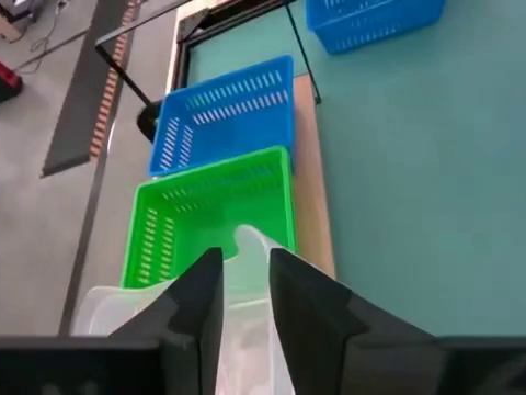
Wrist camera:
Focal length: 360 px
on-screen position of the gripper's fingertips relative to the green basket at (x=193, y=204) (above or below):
Below.
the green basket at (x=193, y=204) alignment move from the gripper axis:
3.3 cm to the left, 7.4 cm down.
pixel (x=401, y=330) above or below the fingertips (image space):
Below.
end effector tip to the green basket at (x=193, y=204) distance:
26.1 cm.
